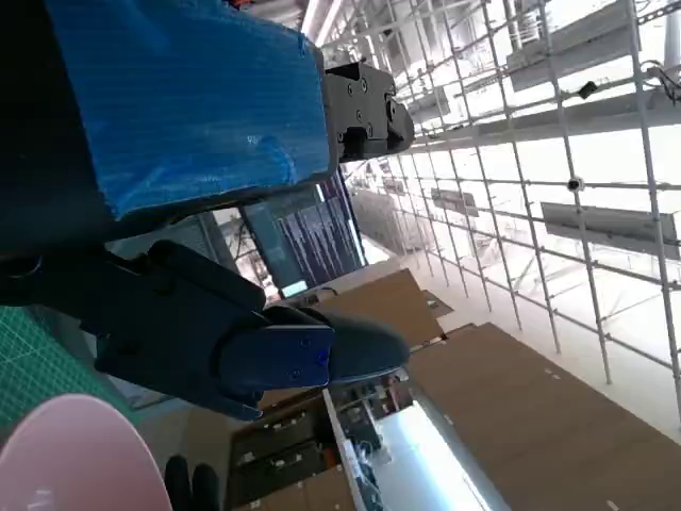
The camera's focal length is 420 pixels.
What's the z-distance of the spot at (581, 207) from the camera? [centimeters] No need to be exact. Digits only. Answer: 277
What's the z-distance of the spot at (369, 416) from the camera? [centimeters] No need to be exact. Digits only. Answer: 295
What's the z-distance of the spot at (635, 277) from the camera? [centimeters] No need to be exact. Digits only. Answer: 257
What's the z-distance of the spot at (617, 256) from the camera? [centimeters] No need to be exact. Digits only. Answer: 267
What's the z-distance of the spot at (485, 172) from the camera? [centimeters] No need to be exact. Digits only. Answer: 372
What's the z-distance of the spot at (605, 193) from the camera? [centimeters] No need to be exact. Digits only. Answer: 256
